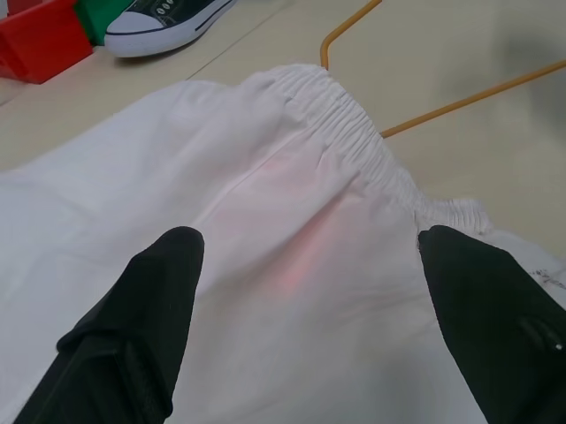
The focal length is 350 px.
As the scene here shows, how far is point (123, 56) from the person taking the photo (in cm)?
41.8

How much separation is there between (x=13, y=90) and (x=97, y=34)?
137 millimetres

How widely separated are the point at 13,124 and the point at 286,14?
37.4 centimetres

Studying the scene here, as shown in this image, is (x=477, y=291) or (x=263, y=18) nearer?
(x=477, y=291)

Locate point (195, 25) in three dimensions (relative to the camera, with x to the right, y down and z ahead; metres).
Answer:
(-0.116, -0.251, 0.457)

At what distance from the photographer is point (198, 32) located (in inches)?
18.19

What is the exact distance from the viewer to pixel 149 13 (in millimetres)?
430

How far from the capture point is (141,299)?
0.065 m

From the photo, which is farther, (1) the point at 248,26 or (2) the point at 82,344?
(1) the point at 248,26

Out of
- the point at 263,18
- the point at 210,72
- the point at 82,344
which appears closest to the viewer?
the point at 82,344

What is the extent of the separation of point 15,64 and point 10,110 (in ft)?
0.208

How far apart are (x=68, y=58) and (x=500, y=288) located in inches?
21.89

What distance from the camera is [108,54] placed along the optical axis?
0.475 m

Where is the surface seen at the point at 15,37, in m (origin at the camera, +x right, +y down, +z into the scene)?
(-0.307, -0.203, 0.394)

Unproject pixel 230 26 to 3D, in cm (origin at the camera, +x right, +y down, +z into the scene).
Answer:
(-7.4, -26.5, 48.7)

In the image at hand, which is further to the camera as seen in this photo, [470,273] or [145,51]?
[145,51]

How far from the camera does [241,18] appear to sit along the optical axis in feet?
1.659

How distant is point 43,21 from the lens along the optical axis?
0.415 metres

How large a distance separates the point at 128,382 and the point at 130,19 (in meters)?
0.478

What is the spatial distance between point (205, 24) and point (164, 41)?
3.26 inches

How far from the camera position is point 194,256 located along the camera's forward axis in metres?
0.092

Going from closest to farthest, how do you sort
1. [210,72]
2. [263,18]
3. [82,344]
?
[82,344], [210,72], [263,18]

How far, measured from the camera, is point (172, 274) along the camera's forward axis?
0.245 feet
